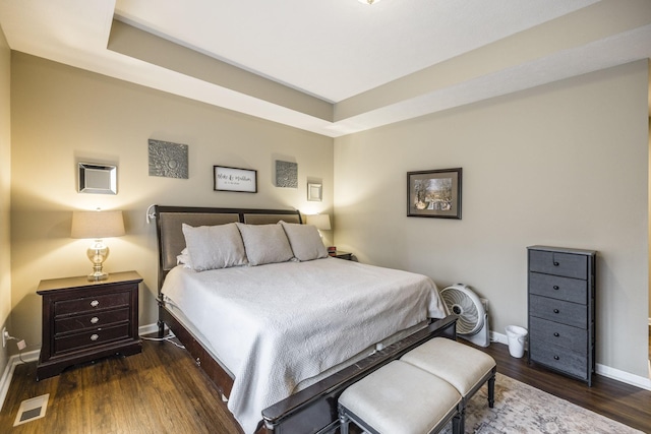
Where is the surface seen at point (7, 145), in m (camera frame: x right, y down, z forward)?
(-2.55, -0.57, 2.35)

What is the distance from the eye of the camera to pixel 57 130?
2.63 metres

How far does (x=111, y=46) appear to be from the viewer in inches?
93.9

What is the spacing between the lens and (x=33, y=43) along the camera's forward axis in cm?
233

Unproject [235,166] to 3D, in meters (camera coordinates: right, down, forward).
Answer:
(-1.17, -0.66, 3.80)

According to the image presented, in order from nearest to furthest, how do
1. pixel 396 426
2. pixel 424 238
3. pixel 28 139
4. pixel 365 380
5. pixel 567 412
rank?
pixel 396 426 → pixel 365 380 → pixel 567 412 → pixel 28 139 → pixel 424 238

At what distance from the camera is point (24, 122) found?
250 cm

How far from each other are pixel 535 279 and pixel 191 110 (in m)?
3.93

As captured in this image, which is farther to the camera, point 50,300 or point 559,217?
point 559,217

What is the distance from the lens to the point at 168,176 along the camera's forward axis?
3.27 m

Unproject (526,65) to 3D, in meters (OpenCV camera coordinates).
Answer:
(1.68, -1.27, 2.45)

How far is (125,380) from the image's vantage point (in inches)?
89.2

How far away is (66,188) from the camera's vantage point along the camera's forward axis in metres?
2.68

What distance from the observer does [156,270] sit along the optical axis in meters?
3.18

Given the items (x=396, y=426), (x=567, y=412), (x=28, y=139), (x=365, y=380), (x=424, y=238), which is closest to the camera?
(x=396, y=426)

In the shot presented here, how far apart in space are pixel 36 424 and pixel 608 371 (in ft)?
13.6

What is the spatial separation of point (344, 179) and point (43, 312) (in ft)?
12.5

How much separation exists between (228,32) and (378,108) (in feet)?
5.93

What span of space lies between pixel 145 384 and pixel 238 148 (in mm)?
2696

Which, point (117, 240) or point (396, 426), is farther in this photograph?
point (117, 240)

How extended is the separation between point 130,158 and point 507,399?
155 inches

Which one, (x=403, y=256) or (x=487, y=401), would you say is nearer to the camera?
(x=487, y=401)

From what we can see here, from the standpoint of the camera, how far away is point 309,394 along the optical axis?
4.83ft
